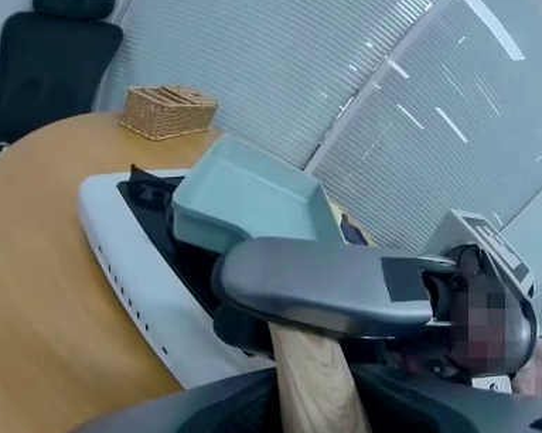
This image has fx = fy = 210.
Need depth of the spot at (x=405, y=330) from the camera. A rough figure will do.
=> 6 centimetres
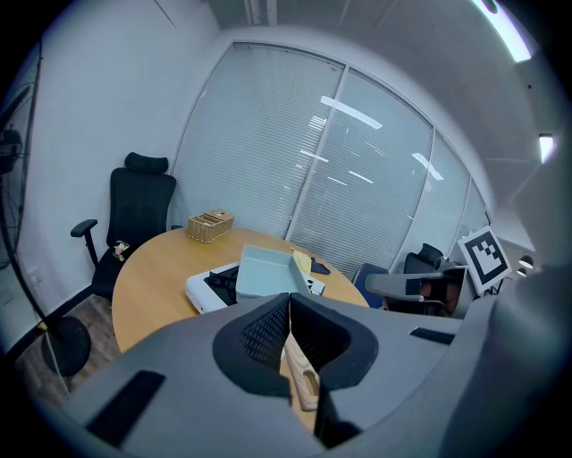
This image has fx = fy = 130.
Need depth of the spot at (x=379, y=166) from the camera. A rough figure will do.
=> 86 centimetres
